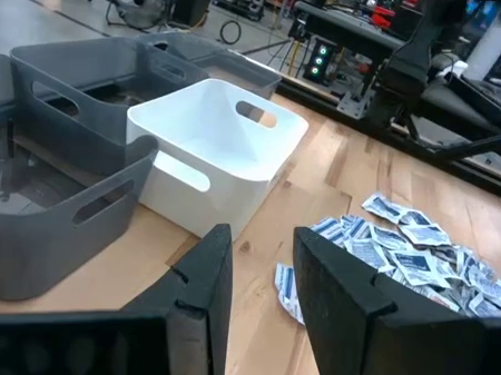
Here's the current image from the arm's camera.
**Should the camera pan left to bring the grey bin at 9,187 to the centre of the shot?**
Yes.

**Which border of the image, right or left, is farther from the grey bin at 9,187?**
Right.

